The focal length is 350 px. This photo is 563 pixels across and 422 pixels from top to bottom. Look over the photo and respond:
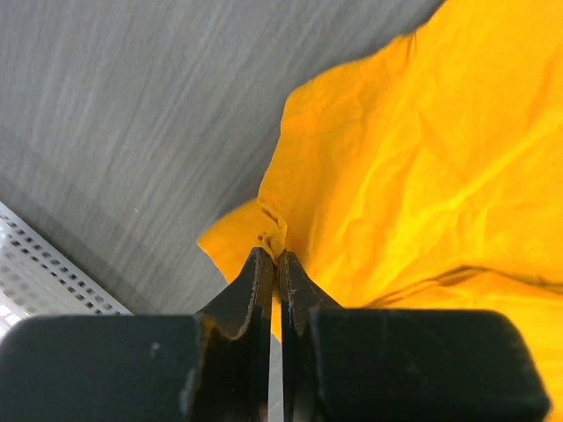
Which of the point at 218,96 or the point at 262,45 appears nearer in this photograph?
the point at 262,45

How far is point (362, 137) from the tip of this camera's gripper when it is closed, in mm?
104

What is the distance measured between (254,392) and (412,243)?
19.0 centimetres

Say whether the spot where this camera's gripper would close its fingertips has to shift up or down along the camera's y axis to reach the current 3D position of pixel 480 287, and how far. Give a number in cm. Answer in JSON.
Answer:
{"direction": "down", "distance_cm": 3.1}

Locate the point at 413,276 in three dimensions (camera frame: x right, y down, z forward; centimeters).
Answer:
(9.1, 4.4, 23.9)

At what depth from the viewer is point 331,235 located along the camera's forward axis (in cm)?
23.8

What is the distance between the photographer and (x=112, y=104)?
262mm

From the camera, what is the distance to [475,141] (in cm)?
20.1

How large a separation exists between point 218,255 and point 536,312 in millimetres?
220

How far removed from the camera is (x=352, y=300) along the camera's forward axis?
0.254 metres

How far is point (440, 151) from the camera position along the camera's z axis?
8.18 inches

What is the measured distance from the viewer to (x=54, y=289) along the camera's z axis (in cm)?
28.8

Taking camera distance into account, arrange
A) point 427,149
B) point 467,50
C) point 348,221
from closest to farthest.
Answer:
point 467,50 < point 427,149 < point 348,221

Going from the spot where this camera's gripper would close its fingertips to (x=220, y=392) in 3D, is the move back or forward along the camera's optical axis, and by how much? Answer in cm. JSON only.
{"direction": "back", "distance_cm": 10.5}

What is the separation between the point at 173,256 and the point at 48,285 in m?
0.106

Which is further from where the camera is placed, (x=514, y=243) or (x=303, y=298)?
(x=514, y=243)

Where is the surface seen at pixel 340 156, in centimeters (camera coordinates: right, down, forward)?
(3.7, -3.6, 21.9)

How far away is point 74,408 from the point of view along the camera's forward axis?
29 millimetres

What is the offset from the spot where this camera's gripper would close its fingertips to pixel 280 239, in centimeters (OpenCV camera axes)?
(0.2, -0.7, 0.1)

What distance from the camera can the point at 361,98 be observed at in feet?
0.678

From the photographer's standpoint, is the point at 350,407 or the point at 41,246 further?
the point at 41,246

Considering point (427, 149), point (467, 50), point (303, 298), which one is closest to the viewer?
point (303, 298)

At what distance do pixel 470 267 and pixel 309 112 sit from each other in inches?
5.84

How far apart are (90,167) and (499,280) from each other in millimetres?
322

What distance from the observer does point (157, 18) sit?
22.8 centimetres

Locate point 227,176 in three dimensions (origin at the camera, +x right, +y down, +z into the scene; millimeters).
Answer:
(-40, -27, 255)

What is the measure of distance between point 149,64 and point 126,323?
0.821 feet
